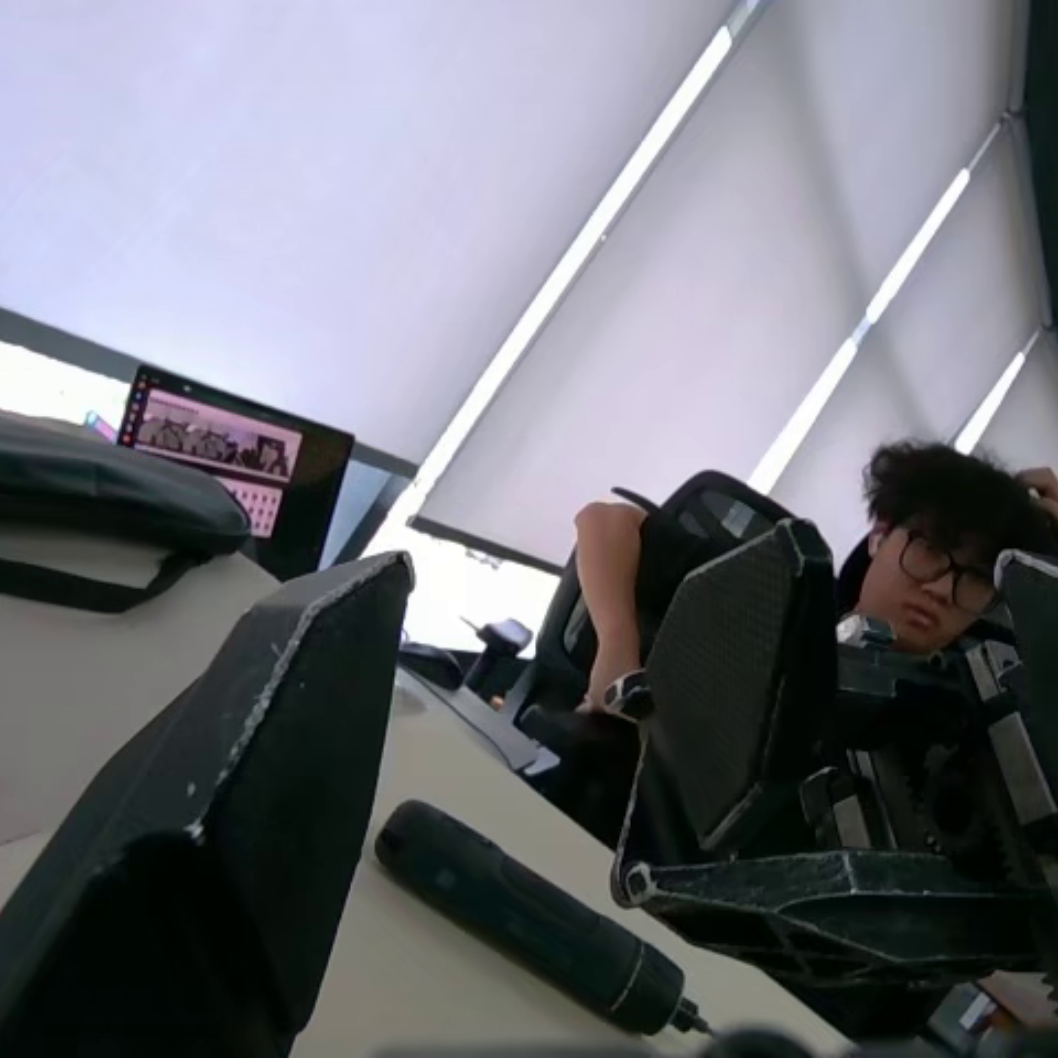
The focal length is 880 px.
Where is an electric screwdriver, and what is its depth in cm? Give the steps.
Position in the image: (519, 915)
Endpoints: (386, 825), (691, 1023)
Size in pixels = √((691 - 386)² + (1023 - 825)²) = 364 px
True size ≈ 19.9 cm
Distance from the camera = focal length · true size / size in pixels = 880 · 19.9 / 364 = 48.1 cm
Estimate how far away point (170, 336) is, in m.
0.96
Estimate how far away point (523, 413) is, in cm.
166.4
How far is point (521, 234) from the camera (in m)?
1.40
